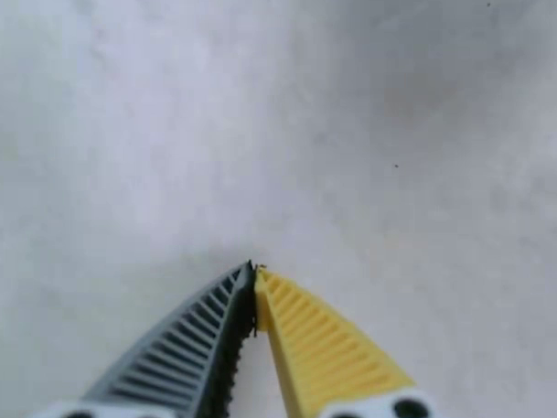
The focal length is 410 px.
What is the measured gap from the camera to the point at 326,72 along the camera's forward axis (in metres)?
0.140

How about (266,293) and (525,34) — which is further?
(525,34)

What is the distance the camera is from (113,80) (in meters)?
0.145

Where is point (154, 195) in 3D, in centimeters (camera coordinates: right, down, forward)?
(-4.2, -0.5, 14.0)

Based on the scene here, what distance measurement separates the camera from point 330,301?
133 millimetres

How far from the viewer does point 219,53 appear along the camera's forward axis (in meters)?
0.143

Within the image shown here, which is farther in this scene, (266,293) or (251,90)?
(251,90)

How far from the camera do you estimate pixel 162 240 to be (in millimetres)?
138

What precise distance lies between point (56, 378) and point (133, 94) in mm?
98

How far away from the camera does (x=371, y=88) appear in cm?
13.9

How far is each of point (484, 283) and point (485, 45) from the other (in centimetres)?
7.8

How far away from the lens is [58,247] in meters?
0.140

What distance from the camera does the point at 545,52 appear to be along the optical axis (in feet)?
0.445

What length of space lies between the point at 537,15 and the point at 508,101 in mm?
32

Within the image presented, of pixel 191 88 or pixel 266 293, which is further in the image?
pixel 191 88

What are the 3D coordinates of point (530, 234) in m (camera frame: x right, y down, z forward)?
(0.080, 0.008, 0.131)

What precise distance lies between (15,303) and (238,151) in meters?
0.090

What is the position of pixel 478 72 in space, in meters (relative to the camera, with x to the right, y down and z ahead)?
(0.066, -0.045, 0.137)

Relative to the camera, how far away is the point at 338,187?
136 millimetres

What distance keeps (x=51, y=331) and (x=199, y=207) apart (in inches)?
2.50

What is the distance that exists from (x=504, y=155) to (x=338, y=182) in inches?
2.12
